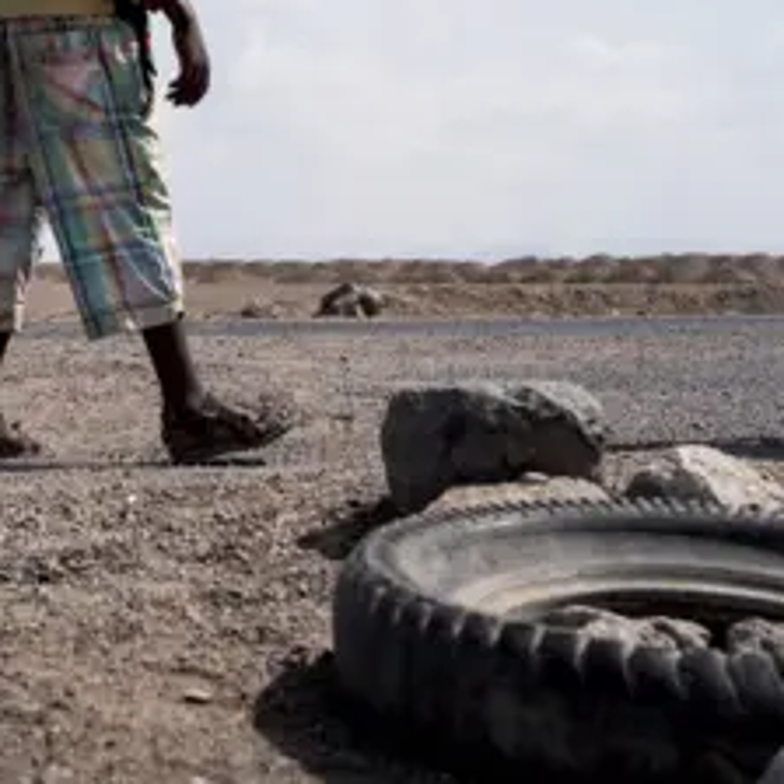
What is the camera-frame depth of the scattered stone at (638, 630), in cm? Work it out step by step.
Edges: (544, 617), (712, 638)
Actual span parallel to the image plane: about 28.4 cm
Span in pixels = sqrt((712 - 544)^2 + (638 - 617)^2) = 169 px
Focal length: about 1450 px
Distance = focal length * actual span / span in pixels = 1450 * 28.4 / 169 = 243.7 cm
